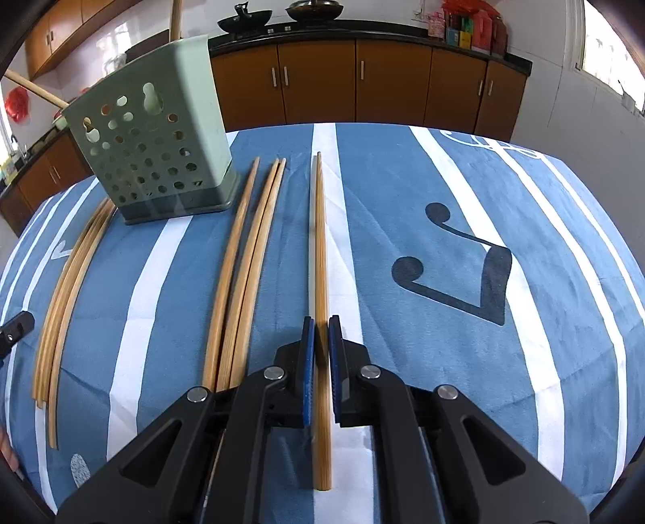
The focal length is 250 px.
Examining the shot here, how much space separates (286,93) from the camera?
1.04m

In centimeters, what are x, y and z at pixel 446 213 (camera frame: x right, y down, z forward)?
(10.2, -3.9, 18.3)

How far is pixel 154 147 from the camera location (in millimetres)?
138

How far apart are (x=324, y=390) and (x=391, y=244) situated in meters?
0.10

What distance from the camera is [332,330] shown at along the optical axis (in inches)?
4.29

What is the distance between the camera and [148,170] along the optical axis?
6.05 inches

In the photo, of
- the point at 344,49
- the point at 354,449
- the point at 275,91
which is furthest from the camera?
the point at 275,91

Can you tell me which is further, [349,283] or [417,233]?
[417,233]

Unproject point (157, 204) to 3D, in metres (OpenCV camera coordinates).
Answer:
(-0.146, -0.051, 0.181)

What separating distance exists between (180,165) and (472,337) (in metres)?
0.23

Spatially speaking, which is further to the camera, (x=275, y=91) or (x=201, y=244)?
(x=275, y=91)

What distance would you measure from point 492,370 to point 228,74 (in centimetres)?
138.1

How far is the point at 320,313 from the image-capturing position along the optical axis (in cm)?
13.2

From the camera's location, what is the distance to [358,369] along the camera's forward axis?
0.08 meters

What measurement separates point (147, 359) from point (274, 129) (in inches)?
11.38

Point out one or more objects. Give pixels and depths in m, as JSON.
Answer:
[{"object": "green holder", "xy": [157, 153], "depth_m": 0.143}]

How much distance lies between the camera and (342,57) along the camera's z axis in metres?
0.90

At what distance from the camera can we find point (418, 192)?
7.90 inches
